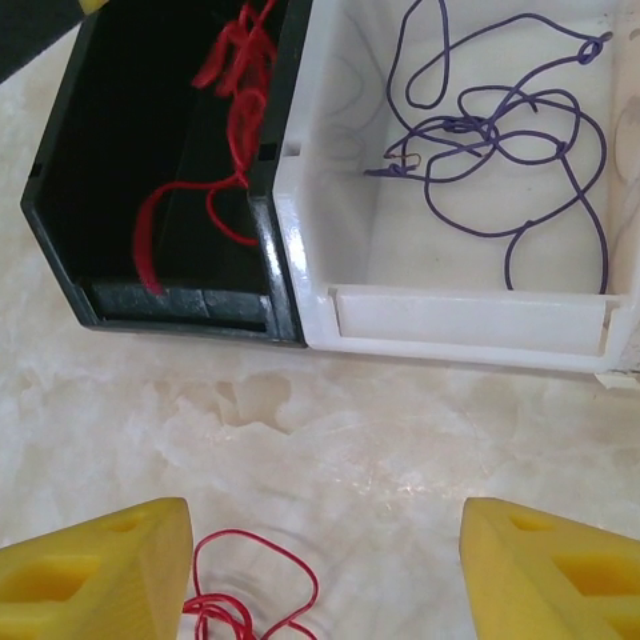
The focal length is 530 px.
Which half of the photo could be discarded by mistake without losing the part of the black bin at x=64, y=202, left or right?
Answer: Right.
Suppose the photo fades out column by column, beginning on the left. Is the black bin at x=64, y=202 gone before the middle of the picture?
Answer: Yes.
Splitting the image down the middle and listing items per half, on which half's list, left or right, does the white bin at x=471, y=328 appear?
Answer: Right.
